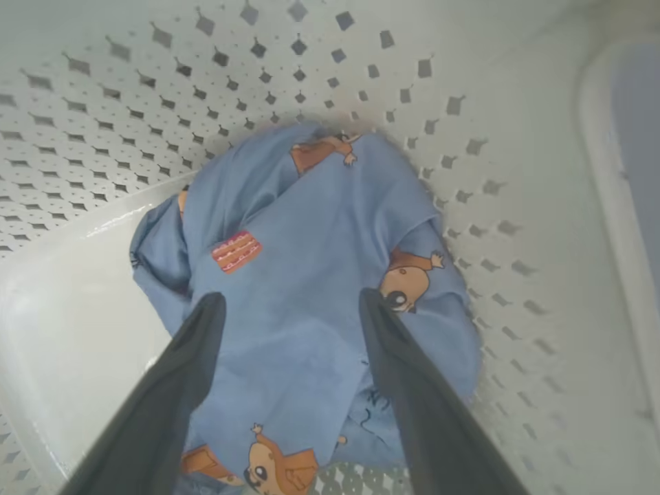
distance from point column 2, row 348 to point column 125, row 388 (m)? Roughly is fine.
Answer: 0.08 metres
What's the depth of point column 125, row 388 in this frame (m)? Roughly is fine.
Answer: 0.18 metres
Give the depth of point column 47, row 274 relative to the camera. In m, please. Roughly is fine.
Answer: 0.17 metres
